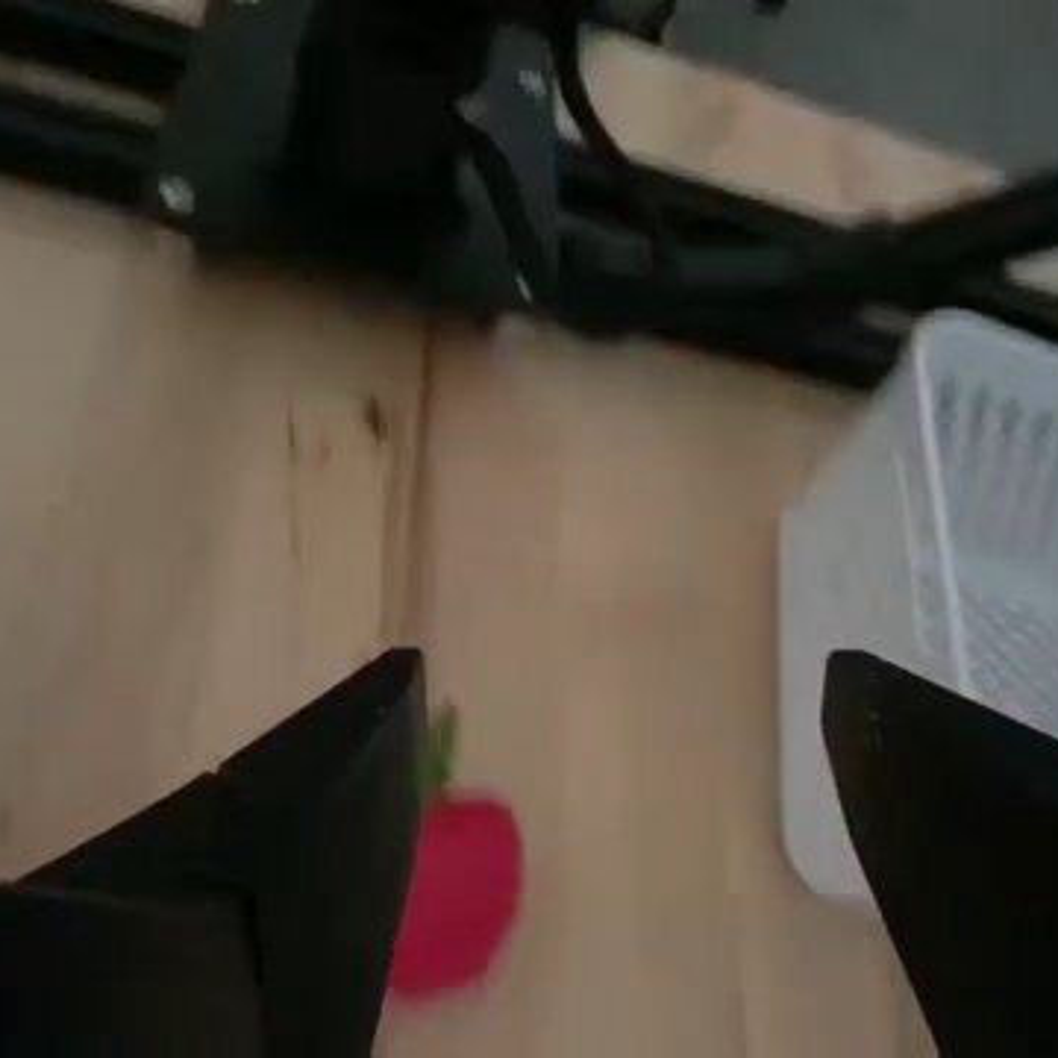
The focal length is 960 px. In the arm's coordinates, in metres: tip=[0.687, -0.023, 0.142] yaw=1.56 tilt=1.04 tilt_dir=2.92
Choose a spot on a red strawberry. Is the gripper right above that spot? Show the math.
Red strawberry: pixel (465, 880)
Where the gripper would land: (393, 968)
Offset right in the image ≈ 0.009 m
Offset up in the image ≈ 0.014 m
Image right, in the arm's axes = (cos(yaw), sin(yaw)) = (cos(1.56), sin(1.56)) = (0.011, 1.000)
Image up, in the arm's axes = (-sin(yaw), cos(yaw)) = (-1.000, 0.011)
Move = offset right × image right + offset up × image up = 0.009 × (0.011, 1.000) + 0.014 × (-1.000, 0.011) = (-0.014, 0.009) m
Target = tip + move = (0.687, -0.023) + (-0.014, 0.009) = (0.673, -0.014) m
Distance to move = √((-0.014)² + 0.009²) = 0.017 m
Lined up (within 0.02 m)? 0.017 < 0.02, so yes
